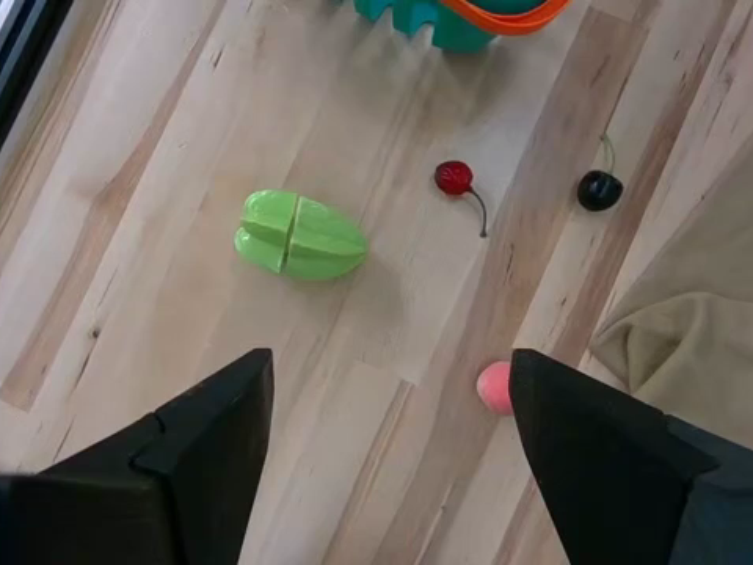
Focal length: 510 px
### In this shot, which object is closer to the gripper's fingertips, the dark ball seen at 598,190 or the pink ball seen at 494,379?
The pink ball

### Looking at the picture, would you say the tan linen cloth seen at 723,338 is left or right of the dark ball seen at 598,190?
Right

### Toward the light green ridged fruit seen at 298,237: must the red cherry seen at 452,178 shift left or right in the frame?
Left

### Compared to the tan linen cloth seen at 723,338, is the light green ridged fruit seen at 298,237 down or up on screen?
Up

